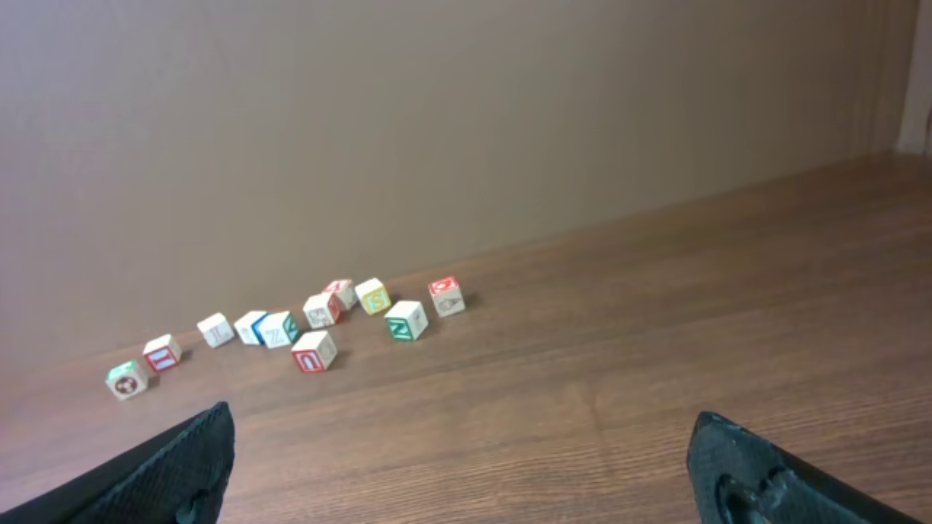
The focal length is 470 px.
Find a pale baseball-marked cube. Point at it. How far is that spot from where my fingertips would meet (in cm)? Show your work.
Where the fingertips would meet: at (460, 434), depth ~ 9.5 cm
Pale baseball-marked cube: at (405, 318), depth ~ 47.4 cm
Forward = object depth - fingertip depth = 47.4 - 9.5 = 37.9 cm
Right of the fingertips ~ -5.6 cm
Down from the fingertips ~ 2.3 cm
Straight-line distance = sqrt(forward**2 + right**2 + down**2) = sqrt(37.9**2 + (-5.6)**2 + 2.3**2) = 38.4 cm
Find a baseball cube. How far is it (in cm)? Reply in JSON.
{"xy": [127, 379], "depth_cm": 53.5}
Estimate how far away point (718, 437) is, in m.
0.085
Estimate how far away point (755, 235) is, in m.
0.486
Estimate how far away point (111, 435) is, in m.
0.477
